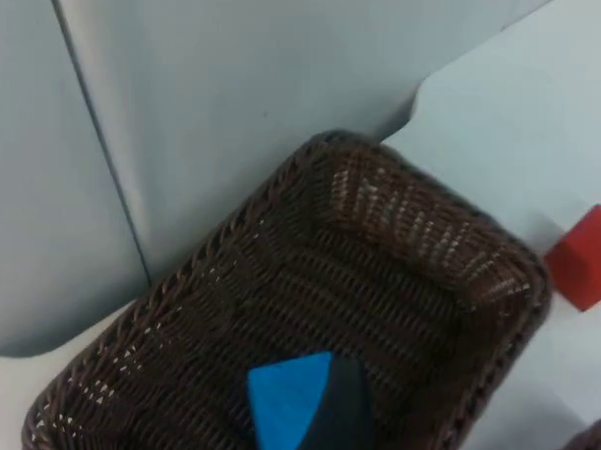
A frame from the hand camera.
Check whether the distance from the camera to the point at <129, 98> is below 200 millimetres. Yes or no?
No
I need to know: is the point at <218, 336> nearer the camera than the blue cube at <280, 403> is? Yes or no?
No
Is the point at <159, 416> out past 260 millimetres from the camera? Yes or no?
Yes
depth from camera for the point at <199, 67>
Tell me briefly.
Around 333 millimetres.
